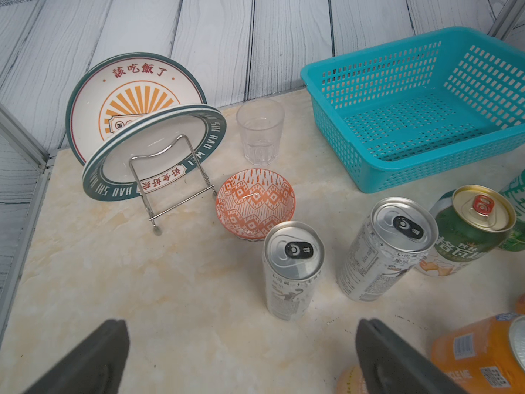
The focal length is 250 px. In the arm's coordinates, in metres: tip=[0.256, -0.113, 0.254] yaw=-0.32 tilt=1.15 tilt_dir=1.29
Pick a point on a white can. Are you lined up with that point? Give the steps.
White can: at (396, 237)
Where the gripper would land if it went straight down: (252, 376)
Gap right in the image ≈ 0.133 m
Gap up in the image ≈ 0.082 m
Image right, in the arm's axes = (cos(yaw), sin(yaw)) = (cos(-0.32), sin(-0.32)) = (0.949, -0.315)
Image up, in the arm's axes = (-sin(yaw), cos(yaw)) = (0.315, 0.949)
Move = gap right × image right + gap up × image up = 0.133 × (0.949, -0.315) + 0.082 × (0.315, 0.949) = (0.152, 0.036) m
Target = tip + move = (0.256, -0.113) + (0.152, 0.036) = (0.408, -0.077) m
Length of the move = √(0.152² + 0.036²) = 0.156 m
Lined up (within 0.02 m)? 0.156 ≥ 0.02, so no
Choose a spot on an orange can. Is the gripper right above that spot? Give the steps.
Orange can: at (512, 353)
Where the gripper would land if it went straight down: (252, 376)
Gap right in the image ≈ 0.199 m
Gap up in the image ≈ 0.004 m
Image right, in the arm's axes = (cos(yaw), sin(yaw)) = (cos(-0.32), sin(-0.32)) = (0.949, -0.315)
Image up, in the arm's axes = (-sin(yaw), cos(yaw)) = (0.315, 0.949)
Move = gap right × image right + gap up × image up = 0.199 × (0.949, -0.315) + 0.004 × (0.315, 0.949) = (0.190, -0.059) m
Target = tip + move = (0.256, -0.113) + (0.190, -0.059) = (0.446, -0.172) m
Length of the move = √(0.190² + (-0.059)²) = 0.199 m
Lined up (within 0.02 m)? 0.199 ≥ 0.02, so no
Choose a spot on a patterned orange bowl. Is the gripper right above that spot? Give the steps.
Patterned orange bowl: at (256, 195)
Where the gripper would land if it went straight down: (252, 376)
Gap right in the image ≈ 0.018 m
Gap up in the image ≈ 0.222 m
Image right, in the arm's axes = (cos(yaw), sin(yaw)) = (cos(-0.32), sin(-0.32)) = (0.949, -0.315)
Image up, in the arm's axes = (-sin(yaw), cos(yaw)) = (0.315, 0.949)
Move = gap right × image right + gap up × image up = 0.018 × (0.949, -0.315) + 0.222 × (0.315, 0.949) = (0.087, 0.205) m
Target = tip + move = (0.256, -0.113) + (0.087, 0.205) = (0.343, 0.092) m
Length of the move = √(0.087² + 0.205²) = 0.223 m
Lined up (within 0.02 m)? 0.223 ≥ 0.02, so no
